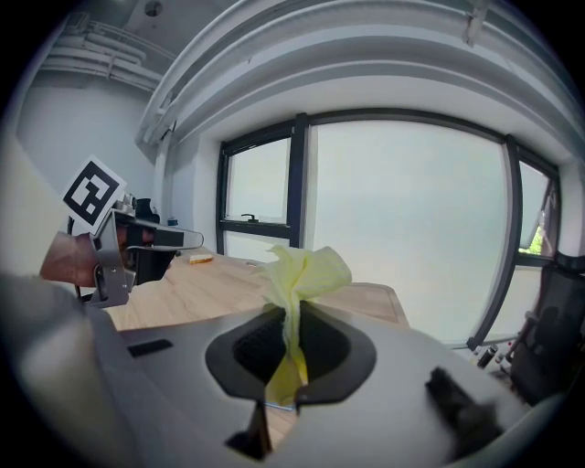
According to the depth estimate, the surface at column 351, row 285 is 546 millimetres from the camera.
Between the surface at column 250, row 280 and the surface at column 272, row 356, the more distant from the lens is the surface at column 250, row 280.
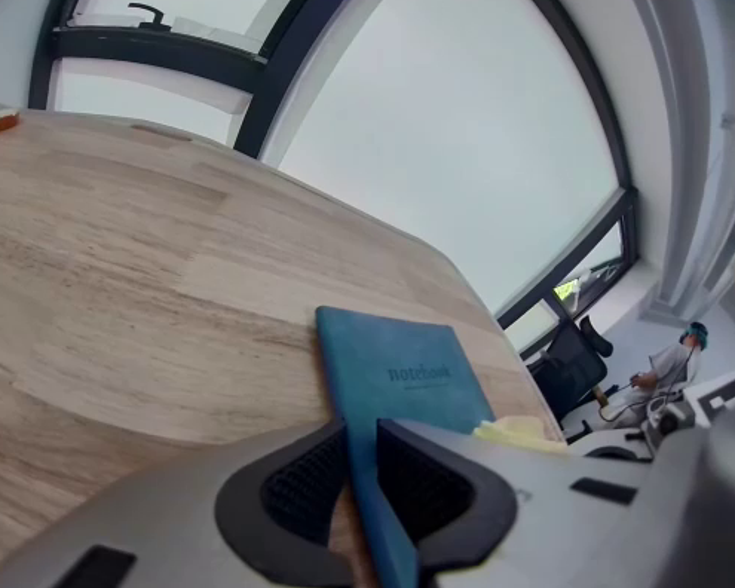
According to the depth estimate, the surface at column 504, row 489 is 44 millimetres from the camera.
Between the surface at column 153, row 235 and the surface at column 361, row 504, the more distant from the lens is the surface at column 153, row 235.
